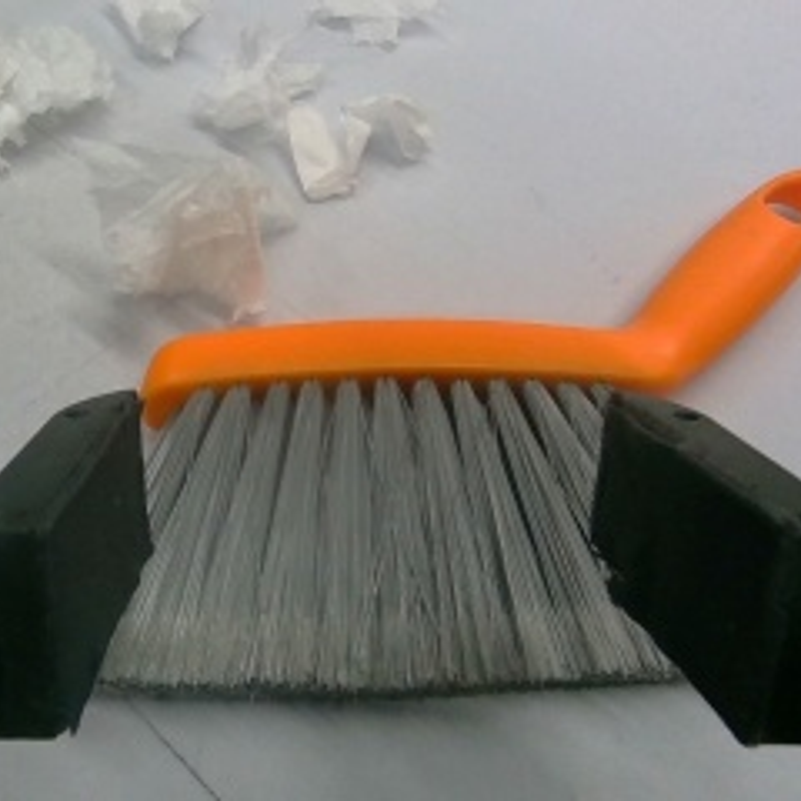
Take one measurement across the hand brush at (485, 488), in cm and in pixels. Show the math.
True size ≈ 7.7 cm
Opposite edges: (441, 323), (540, 687)
Size in the image = √((540 - 441)² + (687 - 323)²) = 377 px
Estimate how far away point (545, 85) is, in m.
0.25
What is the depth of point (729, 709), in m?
0.07
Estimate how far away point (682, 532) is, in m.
0.08
